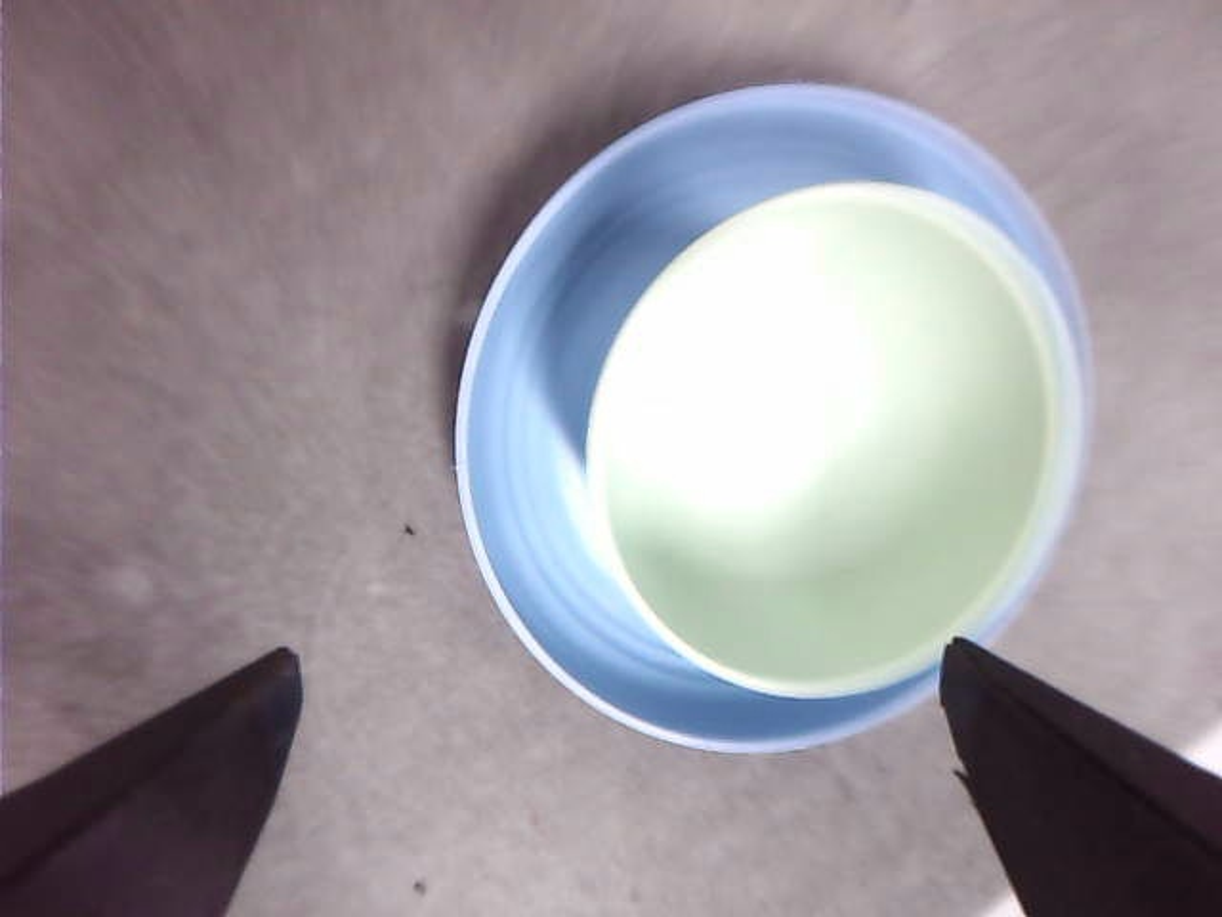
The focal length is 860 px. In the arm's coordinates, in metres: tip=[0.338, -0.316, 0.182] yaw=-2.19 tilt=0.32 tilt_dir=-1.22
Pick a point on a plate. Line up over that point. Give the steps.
Plate: pixel (537, 440)
Where the gripper would land: (541, 509)
Offset right in the image: about -0.001 m
Offset up in the image: about 0.022 m
Image right, in the arm's axes = (cos(yaw), sin(yaw)) = (cos(-2.19), sin(-2.19)) = (-0.580, -0.814)
Image up, in the arm's axes = (-sin(yaw), cos(yaw)) = (0.814, -0.580)
Move = offset right * image right + offset up * image up = -0.001 * (-0.580, -0.814) + 0.022 * (0.814, -0.580) = (0.018, -0.012) m
New position = tip + move = (0.338, -0.316) + (0.018, -0.012) = (0.356, -0.328) m
Distance to move = sqrt(0.018^2 + (-0.012)^2) = 0.022 m
Lined up before the move (within 0.02 m)? 0.022 >= 0.02, so no
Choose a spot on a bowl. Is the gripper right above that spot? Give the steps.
Bowl: pixel (831, 430)
Where the gripper would land: (541, 509)
Offset right in the image: about 0.098 m
Offset up in the image: about 0.022 m
Image right, in the arm's axes = (cos(yaw), sin(yaw)) = (cos(-2.19), sin(-2.19)) = (-0.580, -0.814)
Image up, in the arm's axes = (-sin(yaw), cos(yaw)) = (0.814, -0.580)
Move = offset right * image right + offset up * image up = 0.098 * (-0.580, -0.814) + 0.022 * (0.814, -0.580) = (-0.039, -0.093) m
New position = tip + move = (0.338, -0.316) + (-0.039, -0.093) = (0.299, -0.409) m
Distance to move = sqrt((-0.039)^2 + (-0.093)^2) = 0.101 m
Lined up (within 0.02 m)? 0.101 >= 0.02, so no
